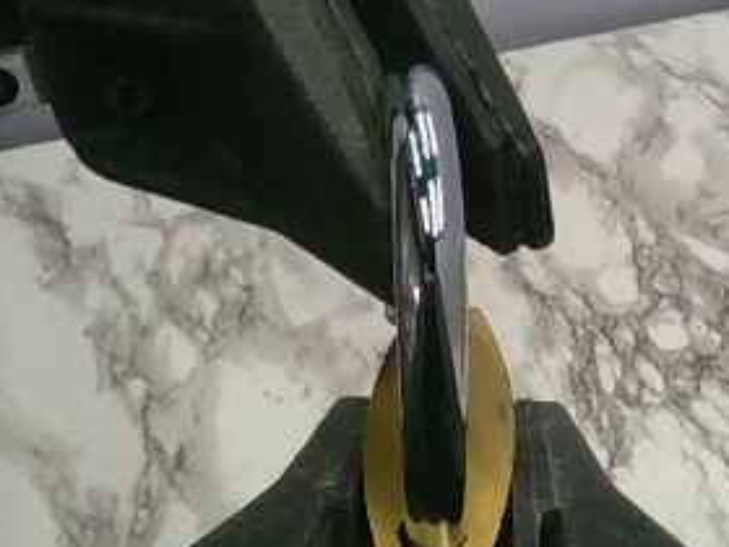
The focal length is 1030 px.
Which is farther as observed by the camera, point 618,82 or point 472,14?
point 618,82

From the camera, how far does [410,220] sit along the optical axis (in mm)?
100

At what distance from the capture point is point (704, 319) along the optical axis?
1.778ft

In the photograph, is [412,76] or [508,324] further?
[508,324]

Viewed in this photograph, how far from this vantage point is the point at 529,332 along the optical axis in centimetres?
54.1

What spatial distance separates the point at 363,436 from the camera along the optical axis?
12.1 centimetres

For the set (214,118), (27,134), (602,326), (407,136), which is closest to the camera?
(407,136)

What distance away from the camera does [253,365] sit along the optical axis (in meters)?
0.536

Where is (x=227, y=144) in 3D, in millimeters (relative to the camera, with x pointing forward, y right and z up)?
(142, -18, 17)

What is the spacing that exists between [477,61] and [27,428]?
451 millimetres

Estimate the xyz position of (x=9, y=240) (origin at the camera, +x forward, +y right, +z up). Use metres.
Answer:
(0.616, -0.201, 0.018)

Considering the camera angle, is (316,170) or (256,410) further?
(256,410)

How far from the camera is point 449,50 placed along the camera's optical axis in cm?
11.0

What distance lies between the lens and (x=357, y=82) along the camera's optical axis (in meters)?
0.109

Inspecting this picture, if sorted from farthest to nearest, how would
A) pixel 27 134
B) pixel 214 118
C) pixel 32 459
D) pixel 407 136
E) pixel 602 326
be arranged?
pixel 27 134 > pixel 602 326 > pixel 32 459 > pixel 214 118 > pixel 407 136

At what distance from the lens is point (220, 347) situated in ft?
1.792

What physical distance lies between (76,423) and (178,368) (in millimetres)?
55

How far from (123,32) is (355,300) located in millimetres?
428

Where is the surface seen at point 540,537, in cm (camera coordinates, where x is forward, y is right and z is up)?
(9.3, 1.6, -2.4)

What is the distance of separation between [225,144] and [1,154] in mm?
577

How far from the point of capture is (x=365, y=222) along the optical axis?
0.112 m

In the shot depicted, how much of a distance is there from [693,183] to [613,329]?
5.62 inches

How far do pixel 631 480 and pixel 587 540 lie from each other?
0.402 metres
